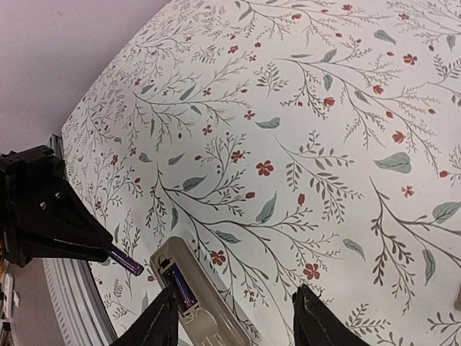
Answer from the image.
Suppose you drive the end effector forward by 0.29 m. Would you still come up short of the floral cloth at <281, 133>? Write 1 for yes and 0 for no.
0
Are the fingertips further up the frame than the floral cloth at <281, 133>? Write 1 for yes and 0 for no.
0
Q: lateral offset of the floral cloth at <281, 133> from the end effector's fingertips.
5 cm to the right
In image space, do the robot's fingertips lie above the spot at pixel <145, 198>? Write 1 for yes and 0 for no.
0
